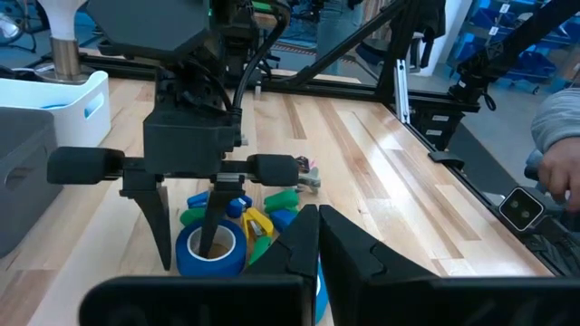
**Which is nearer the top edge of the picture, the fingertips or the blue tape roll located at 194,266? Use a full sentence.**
The fingertips are closer to the top edge than the blue tape roll located at 194,266.

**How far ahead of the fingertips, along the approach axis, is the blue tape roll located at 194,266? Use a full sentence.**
To be level with the blue tape roll located at 194,266, the gripper must still advance 10.0 cm.

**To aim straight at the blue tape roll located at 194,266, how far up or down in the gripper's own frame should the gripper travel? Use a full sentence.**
In the end effector frame, the vertical misalignment between the approach axis and the blue tape roll located at 194,266 is 10.4 cm down.

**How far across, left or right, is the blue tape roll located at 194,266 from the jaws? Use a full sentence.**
The left/right gap between the gripper fingers and the blue tape roll located at 194,266 measures 9.0 cm to the left.

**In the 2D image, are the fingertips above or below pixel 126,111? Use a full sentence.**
In the 2D image, the fingertips are below pixel 126,111.

